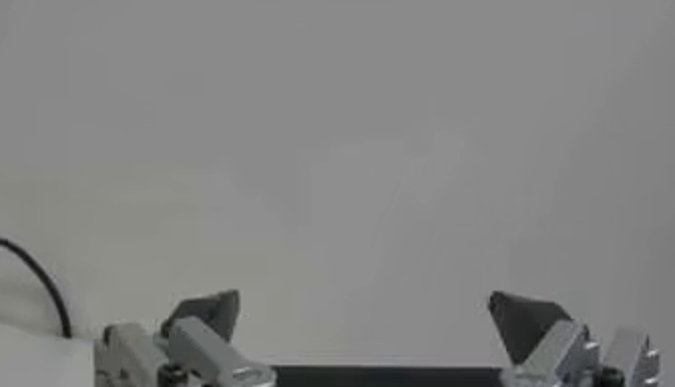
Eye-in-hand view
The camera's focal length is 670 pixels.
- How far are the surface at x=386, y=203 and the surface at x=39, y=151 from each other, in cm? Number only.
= 32.4
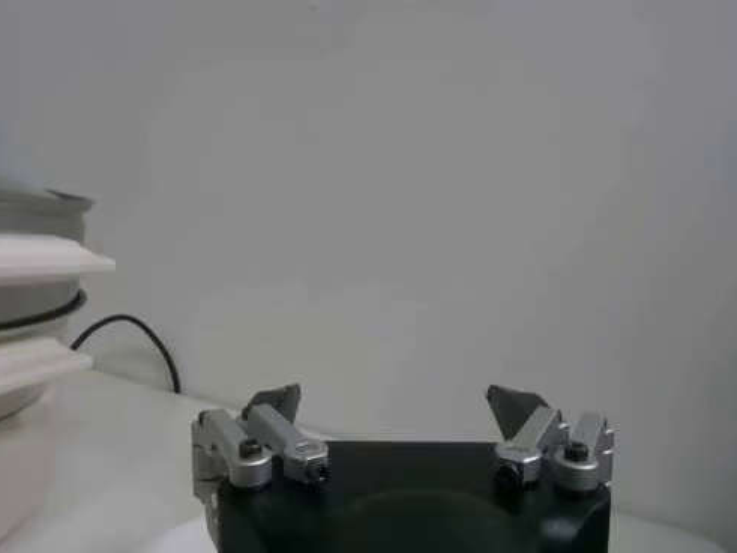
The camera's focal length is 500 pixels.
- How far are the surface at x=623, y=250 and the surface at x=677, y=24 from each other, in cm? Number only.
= 21.3
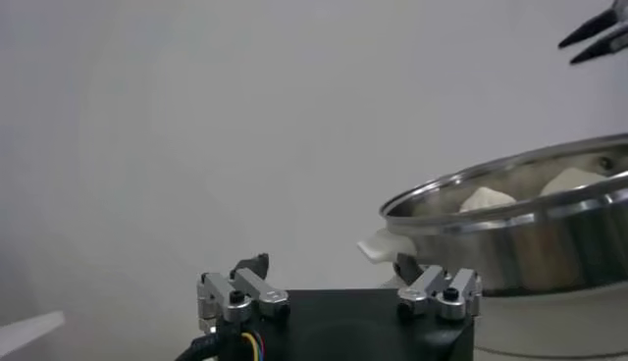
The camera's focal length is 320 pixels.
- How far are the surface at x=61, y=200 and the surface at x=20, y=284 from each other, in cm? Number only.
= 19.3
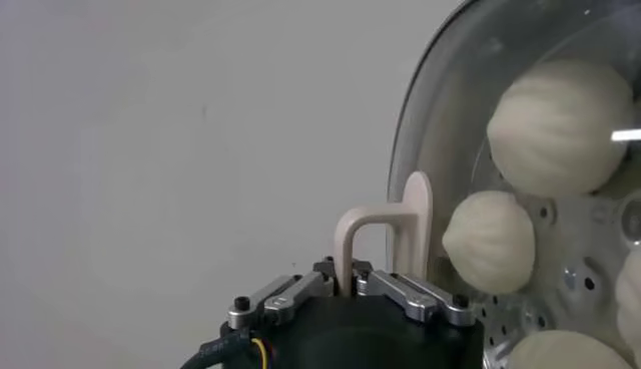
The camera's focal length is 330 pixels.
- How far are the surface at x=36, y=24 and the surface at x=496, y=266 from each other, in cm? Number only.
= 63.7
